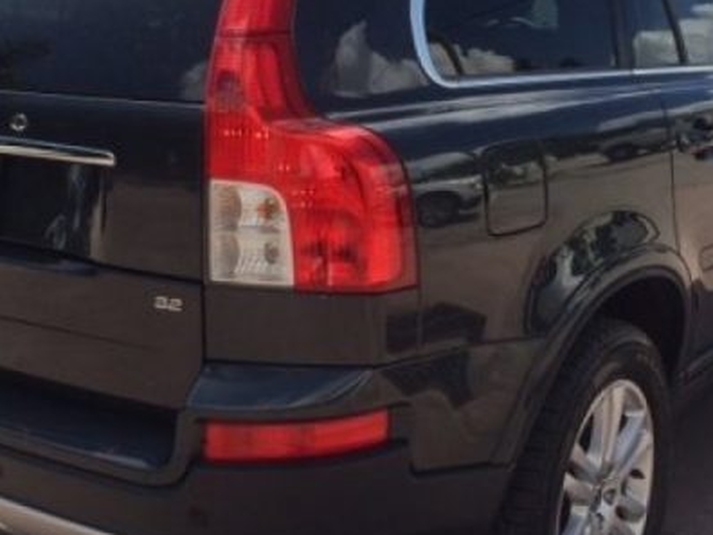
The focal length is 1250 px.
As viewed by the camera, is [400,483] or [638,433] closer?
[400,483]

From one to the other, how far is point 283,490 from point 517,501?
628mm

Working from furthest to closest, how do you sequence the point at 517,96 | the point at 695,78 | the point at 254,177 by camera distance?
1. the point at 695,78
2. the point at 517,96
3. the point at 254,177

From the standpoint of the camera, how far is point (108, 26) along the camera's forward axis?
2414 millimetres

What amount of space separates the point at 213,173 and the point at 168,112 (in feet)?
0.51

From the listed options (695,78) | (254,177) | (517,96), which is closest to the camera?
(254,177)

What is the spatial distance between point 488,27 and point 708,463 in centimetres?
204

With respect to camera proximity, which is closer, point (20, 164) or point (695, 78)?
point (20, 164)

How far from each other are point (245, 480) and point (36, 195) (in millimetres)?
716

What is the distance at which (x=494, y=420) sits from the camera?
2476 mm

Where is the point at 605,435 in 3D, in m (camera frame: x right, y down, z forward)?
(0.57, 0.38, 2.94)

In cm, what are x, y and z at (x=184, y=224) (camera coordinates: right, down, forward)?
(-31, -8, 225)

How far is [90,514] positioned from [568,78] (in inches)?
55.9

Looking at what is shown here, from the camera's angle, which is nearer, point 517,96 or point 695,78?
point 517,96

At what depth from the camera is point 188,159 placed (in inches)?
87.7

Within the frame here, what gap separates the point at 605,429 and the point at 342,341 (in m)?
0.97

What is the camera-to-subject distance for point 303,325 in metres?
2.20

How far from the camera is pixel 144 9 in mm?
2386

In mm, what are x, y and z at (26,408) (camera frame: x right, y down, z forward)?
(-665, 283, 2496)

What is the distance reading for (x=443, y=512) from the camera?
7.96 ft

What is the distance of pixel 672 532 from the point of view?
3632mm

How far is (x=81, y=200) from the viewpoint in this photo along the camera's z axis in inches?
93.4

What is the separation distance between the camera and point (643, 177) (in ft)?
9.65
